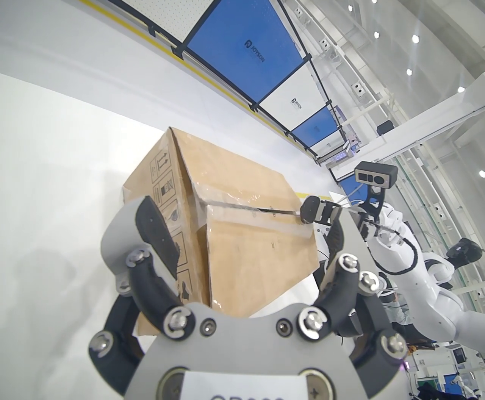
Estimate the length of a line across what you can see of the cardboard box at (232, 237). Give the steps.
Real span ≈ 25.9 cm
Edge pixels: (170, 128), (270, 302)
Span in pixels = sqrt((270 - 170)^2 + (302 - 128)^2) = 201 px
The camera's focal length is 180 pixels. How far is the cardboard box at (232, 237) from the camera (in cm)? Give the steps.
Distance = focal length * real span / span in pixels = 180 * 25.9 / 201 = 23.2 cm
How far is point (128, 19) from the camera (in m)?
1.535
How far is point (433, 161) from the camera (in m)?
4.977
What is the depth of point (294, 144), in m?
4.355
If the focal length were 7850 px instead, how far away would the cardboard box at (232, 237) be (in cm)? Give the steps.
Distance = focal length * real span / span in pixels = 7850 * 25.9 / 201 = 1011.5 cm
